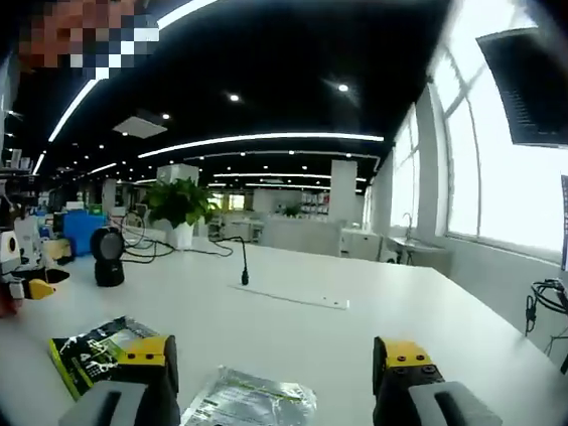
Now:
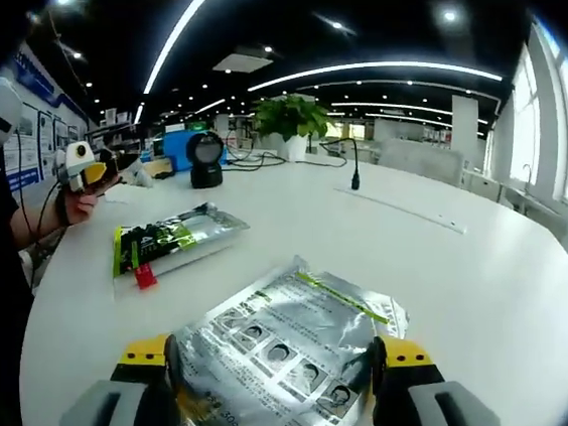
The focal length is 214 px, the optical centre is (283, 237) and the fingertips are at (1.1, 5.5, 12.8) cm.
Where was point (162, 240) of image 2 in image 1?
[101, 359]
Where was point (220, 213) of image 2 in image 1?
[139, 326]
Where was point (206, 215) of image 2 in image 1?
[128, 329]
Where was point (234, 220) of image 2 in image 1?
[154, 334]
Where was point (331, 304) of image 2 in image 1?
[260, 398]
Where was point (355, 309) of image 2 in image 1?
[276, 397]
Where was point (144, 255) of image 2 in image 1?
[93, 376]
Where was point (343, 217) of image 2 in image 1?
[242, 317]
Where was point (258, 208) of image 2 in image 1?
[167, 315]
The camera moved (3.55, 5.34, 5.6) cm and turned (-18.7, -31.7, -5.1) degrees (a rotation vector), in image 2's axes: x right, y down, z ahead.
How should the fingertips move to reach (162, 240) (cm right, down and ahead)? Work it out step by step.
In image 1: (101, 359)
Lens distortion: too large to triangulate
Estimated depth ≈ 21.1 cm
Right of the camera ≈ -13.4 cm
Down from the camera ≈ 0.3 cm
Offset = (right, down, depth) - fingertips = (-13.4, 0.3, 21.1) - (1.1, 5.5, 12.8) = (-14.5, -5.2, 8.3) cm
Between the fingers? no
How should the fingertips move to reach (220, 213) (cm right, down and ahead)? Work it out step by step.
In image 1: (139, 326)
Lens distortion: too large to triangulate
Estimated depth ≈ 28.2 cm
Right of the camera ≈ -8.7 cm
Down from the camera ≈ -3.4 cm
Offset = (right, down, depth) - fingertips = (-8.7, -3.4, 28.2) - (1.1, 5.5, 12.8) = (-9.8, -8.9, 15.4) cm
Between the fingers? no
